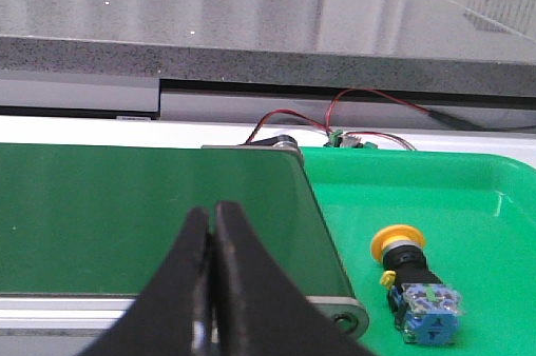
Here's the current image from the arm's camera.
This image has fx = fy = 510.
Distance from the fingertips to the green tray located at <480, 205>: 38.6cm.
